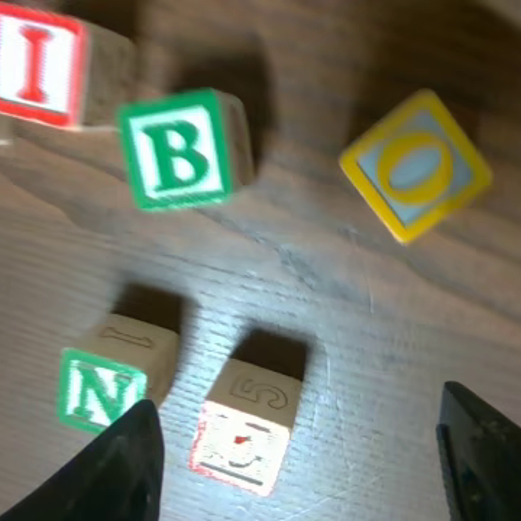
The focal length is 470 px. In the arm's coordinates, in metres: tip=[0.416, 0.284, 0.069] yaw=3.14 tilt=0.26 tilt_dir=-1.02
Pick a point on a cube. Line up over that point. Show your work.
Cube: at (414, 167)
Spot straight below the gripper: (316, 311)
Offset right in the picture ≈ 0.028 m
Offset up in the picture ≈ 0.052 m
Picture right, in the arm's axes = (cos(yaw), sin(yaw)) = (cos(3.14), sin(3.14)) = (-1.000, 0.002)
Picture up, in the arm's axes = (-sin(yaw), cos(yaw)) = (-0.002, -1.000)
Move = offset right × picture right + offset up × picture up = 0.028 × (-1.000, 0.002) + 0.052 × (-0.002, -1.000) = (-0.028, -0.052) m
New position = tip + move = (0.416, 0.284) + (-0.028, -0.052) = (0.388, 0.232) m
Distance to move = √((-0.028)² + (-0.052)²) = 0.059 m
Lined up before moving (within 0.02 m)? 0.059 ≥ 0.02, so no
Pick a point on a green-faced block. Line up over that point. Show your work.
Green-faced block: at (103, 385)
Spot straight below the gripper: (316, 311)
Offset right in the picture ≈ -0.067 m
Offset up in the picture ≈ -0.019 m
Picture right, in the arm's axes = (cos(yaw), sin(yaw)) = (cos(3.14), sin(3.14)) = (-1.000, 0.002)
Picture up, in the arm's axes = (-sin(yaw), cos(yaw)) = (-0.002, -1.000)
Move = offset right × picture right + offset up × picture up = -0.067 × (-1.000, 0.002) + (-0.019) × (-0.002, -1.000) = (0.067, 0.019) m
New position = tip + move = (0.416, 0.284) + (0.067, 0.019) = (0.483, 0.303) m
Distance to move = √(0.067² + 0.019²) = 0.070 m
Lined up before moving (within 0.02 m)? 0.070 ≥ 0.02, so no
